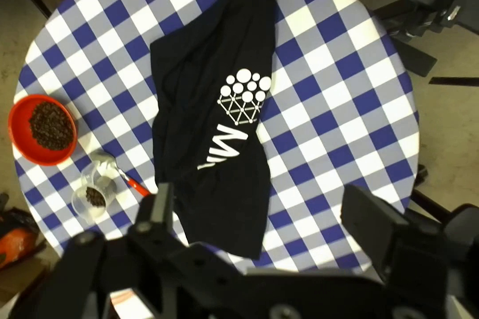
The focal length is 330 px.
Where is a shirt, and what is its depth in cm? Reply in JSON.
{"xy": [217, 203], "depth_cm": 75.0}
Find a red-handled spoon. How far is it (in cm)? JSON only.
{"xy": [137, 186], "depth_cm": 78.4}
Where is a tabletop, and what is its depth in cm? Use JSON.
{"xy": [319, 169], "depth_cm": 70.5}
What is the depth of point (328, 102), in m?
0.663
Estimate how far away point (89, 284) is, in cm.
8.8
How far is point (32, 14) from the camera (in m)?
1.490
